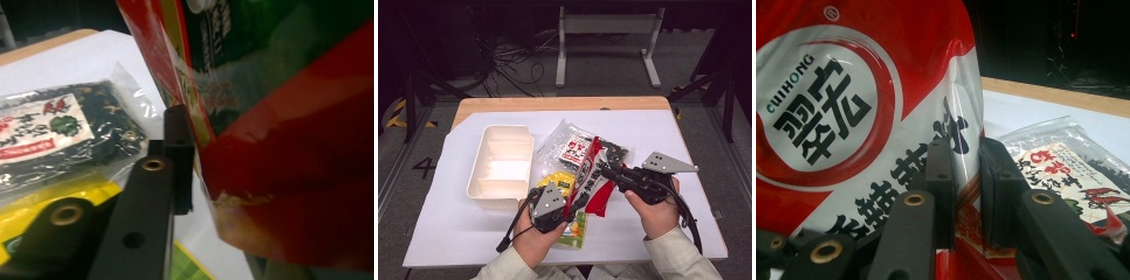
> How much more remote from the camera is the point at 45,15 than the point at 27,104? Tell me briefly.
by 67.1 in
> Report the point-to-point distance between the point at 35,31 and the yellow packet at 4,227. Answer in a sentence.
They're about 90.8 in apart.
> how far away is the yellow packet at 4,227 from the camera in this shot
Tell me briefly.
About 6.9 in.
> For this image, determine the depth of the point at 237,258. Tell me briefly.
7.6 in.
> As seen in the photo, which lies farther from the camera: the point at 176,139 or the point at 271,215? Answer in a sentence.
The point at 176,139, it's more distant.
